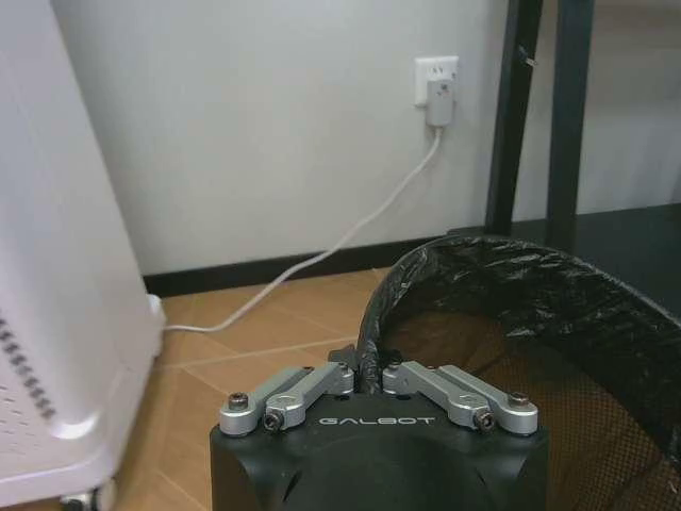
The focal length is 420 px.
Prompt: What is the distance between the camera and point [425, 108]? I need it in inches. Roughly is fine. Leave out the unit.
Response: 32

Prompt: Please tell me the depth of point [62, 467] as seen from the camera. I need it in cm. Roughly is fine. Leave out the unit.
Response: 44

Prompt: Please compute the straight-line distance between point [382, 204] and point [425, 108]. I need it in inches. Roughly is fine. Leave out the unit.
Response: 8

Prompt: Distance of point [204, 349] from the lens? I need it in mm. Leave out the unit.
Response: 754

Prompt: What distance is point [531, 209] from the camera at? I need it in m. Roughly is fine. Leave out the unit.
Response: 0.97

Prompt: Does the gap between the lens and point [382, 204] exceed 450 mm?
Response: yes

